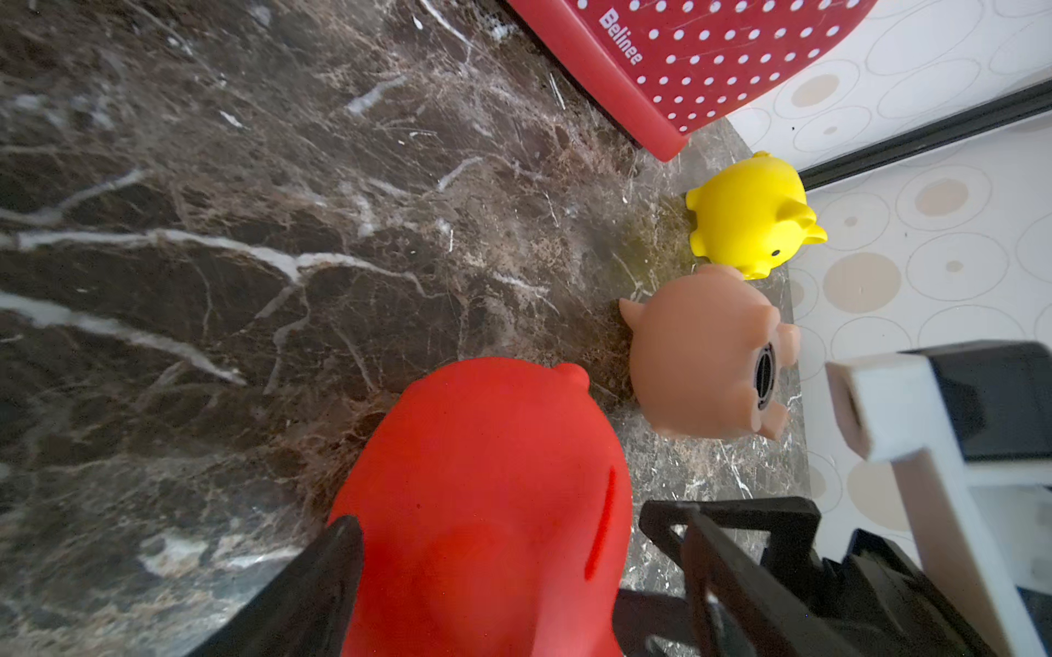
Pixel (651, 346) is 4 centimetres above the work surface.
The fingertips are 10 centimetres off the work surface.
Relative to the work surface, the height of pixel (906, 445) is 17 centimetres.
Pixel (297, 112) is 0 centimetres above the work surface.
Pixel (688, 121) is 5 centimetres above the work surface.
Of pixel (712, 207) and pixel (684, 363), pixel (712, 207) is lower.
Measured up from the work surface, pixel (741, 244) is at 5 centimetres.
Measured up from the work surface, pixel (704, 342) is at 7 centimetres.
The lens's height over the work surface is 18 centimetres.
